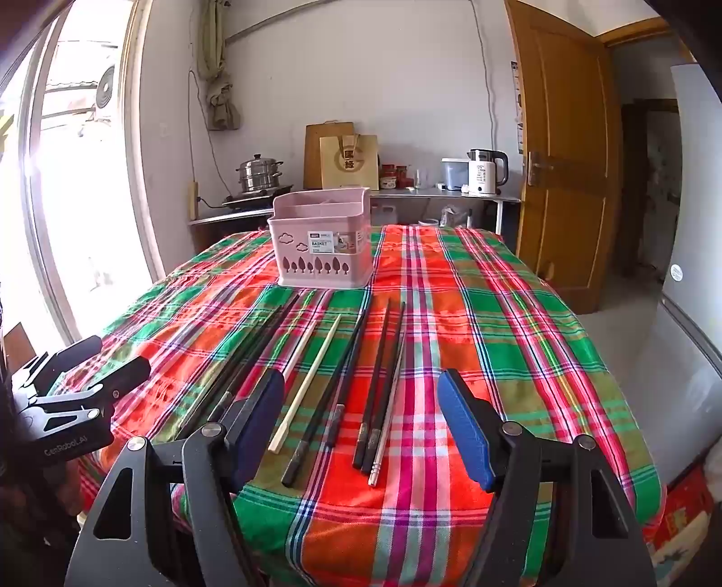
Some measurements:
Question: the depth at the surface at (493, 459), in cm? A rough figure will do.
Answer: approximately 6 cm

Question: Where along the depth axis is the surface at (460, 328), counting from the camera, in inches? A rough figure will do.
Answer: approximately 12 in

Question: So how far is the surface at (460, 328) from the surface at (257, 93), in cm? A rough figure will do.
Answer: approximately 201 cm

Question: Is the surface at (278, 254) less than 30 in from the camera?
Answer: yes

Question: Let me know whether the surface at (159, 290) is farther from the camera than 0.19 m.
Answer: yes

